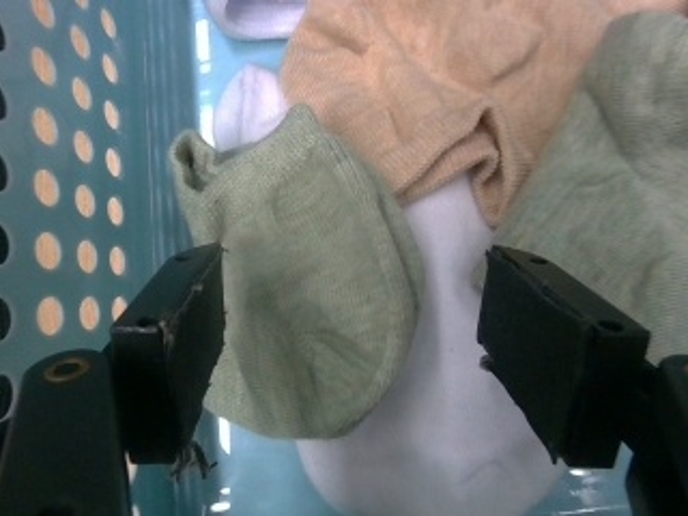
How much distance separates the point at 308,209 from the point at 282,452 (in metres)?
0.091

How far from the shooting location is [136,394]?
66mm

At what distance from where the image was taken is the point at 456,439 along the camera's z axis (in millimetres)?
128

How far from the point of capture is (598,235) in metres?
0.121

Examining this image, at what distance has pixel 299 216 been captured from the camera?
9.6 centimetres

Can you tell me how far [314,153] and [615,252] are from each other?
80 mm

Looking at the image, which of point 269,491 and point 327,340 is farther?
point 269,491

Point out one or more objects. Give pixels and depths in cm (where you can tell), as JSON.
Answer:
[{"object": "white sock", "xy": [433, 431], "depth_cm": 12.8}, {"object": "green sock", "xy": [304, 312]}]

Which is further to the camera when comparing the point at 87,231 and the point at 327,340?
the point at 87,231

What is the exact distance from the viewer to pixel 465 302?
131mm

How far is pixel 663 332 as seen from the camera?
12.0 centimetres

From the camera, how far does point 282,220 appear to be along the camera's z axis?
0.097 metres

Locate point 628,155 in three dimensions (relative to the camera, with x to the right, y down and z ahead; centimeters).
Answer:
(7.1, -2.6, 12.2)

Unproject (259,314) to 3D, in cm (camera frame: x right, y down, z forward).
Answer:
(-1.8, 1.2, 9.9)

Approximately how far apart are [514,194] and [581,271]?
0.085 feet

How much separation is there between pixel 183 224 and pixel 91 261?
0.127 feet

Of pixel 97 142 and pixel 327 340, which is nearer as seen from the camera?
pixel 327 340

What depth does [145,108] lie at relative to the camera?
0.154 metres
